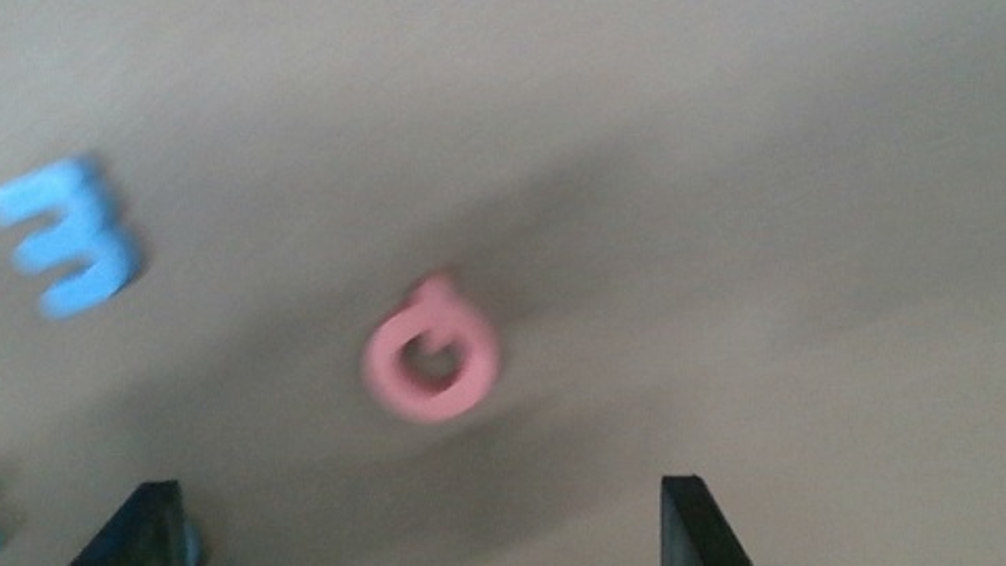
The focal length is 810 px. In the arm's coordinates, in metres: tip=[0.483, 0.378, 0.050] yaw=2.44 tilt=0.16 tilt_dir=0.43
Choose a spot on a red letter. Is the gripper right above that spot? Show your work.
Red letter: pixel (428, 351)
Going straight down, the gripper lands at: (448, 372)
Error right in the picture ~ -0.005 m
Error up in the picture ~ 0.003 m
Picture right, in the arm's axes = (cos(yaw), sin(yaw)) = (cos(2.44), sin(2.44)) = (-0.764, 0.645)
Picture up, in the arm's axes = (-sin(yaw), cos(yaw)) = (-0.645, -0.764)
Move = error right * picture right + error up * picture up = -0.005 * (-0.764, 0.645) + 0.003 * (-0.645, -0.764) = (0.002, -0.006) m
Goal = tip + move = (0.483, 0.378) + (0.002, -0.006) = (0.485, 0.372) m
Length of the move = sqrt(0.002**2 + (-0.006)**2) = 0.006 m
Lined up (within 0.02 m)? 0.006 < 0.02, so yes
